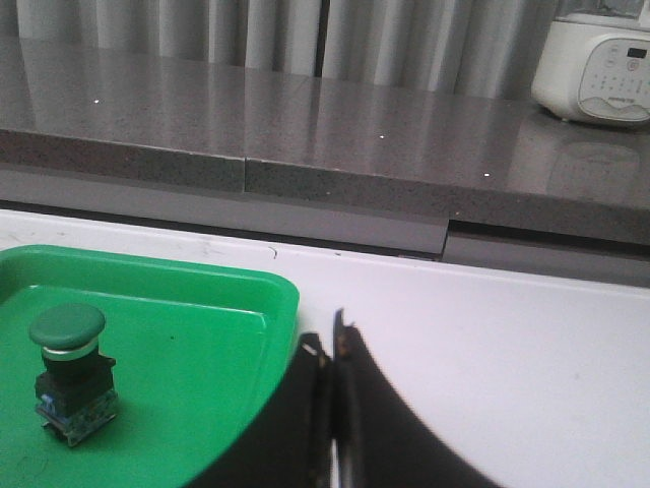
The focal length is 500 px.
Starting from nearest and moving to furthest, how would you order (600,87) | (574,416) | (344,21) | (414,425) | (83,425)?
(414,425) < (83,425) < (574,416) < (600,87) < (344,21)

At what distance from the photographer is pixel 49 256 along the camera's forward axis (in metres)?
0.429

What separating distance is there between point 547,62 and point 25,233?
875mm

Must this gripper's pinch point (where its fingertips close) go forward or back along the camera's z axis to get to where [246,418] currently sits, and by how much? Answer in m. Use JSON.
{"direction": "forward", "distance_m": 0.189}

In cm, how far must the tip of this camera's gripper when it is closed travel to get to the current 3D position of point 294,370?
2.6

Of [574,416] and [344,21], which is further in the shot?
[344,21]

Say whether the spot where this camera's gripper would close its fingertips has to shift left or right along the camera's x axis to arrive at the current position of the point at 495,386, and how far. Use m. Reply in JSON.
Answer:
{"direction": "right", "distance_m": 0.128}

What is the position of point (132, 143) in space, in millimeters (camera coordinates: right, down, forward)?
(-195, -91, 519)

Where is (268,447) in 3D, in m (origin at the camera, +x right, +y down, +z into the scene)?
(-0.007, 0.030, 0.070)

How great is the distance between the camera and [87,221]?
55.6 centimetres

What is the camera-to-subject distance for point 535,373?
0.400m

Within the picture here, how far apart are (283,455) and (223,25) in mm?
1119

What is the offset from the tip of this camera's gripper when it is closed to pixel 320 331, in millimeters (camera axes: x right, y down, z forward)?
(-4, 52, 304)

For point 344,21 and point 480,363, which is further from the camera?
point 344,21

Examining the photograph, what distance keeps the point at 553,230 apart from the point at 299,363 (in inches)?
19.44

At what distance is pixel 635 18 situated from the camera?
83.6cm

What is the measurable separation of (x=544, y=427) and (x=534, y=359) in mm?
78

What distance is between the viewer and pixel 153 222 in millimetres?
583

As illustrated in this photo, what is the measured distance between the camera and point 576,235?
1.720 ft

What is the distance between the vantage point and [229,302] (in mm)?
429

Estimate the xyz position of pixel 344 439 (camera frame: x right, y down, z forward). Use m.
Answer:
(0.004, 0.034, 0.083)

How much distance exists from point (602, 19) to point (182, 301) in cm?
80.6

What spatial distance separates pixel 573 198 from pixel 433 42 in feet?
2.152

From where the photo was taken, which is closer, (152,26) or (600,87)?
(600,87)

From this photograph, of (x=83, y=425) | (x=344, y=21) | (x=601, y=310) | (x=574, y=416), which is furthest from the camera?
(x=344, y=21)

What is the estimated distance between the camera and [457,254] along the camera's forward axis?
562 millimetres

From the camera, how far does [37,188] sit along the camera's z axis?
1.833ft
